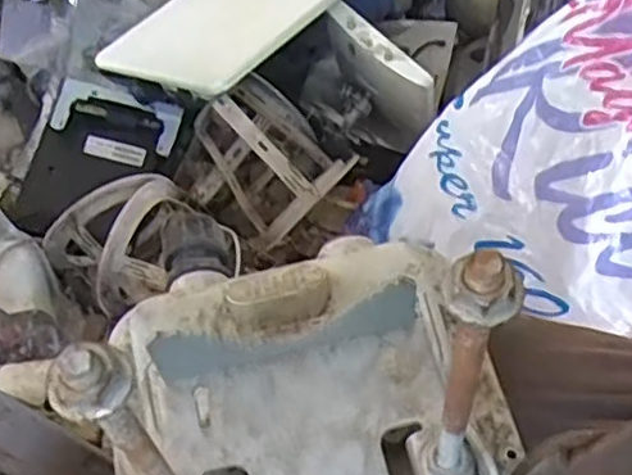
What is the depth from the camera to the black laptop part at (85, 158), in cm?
96.2
